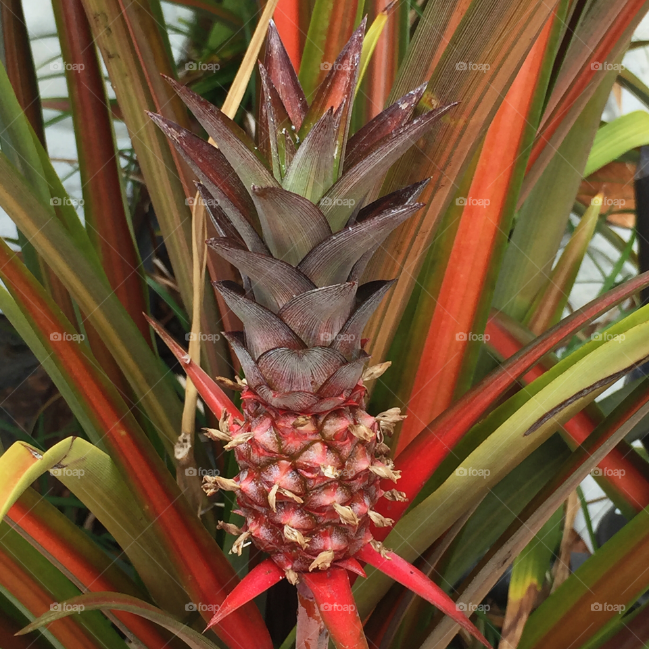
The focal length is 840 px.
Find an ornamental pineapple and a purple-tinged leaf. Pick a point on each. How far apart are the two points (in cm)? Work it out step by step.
Ornamental pineapple: pixel (305, 301), depth ≈ 25.8 cm
Purple-tinged leaf: pixel (337, 93), depth ≈ 27.2 cm
Gap across the image ≈ 6.8 cm
Depth gap = 27.2 - 25.8 = 1.4 cm
Total distance = sqrt(gap across the image^2 + depth gap^2) = sqrt(6.8^2 + 1.4^2) = 6.9 cm
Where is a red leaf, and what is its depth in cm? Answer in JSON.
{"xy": [199, 378], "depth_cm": 31.0}
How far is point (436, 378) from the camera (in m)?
0.379
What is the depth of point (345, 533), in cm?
28.1
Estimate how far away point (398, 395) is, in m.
0.384
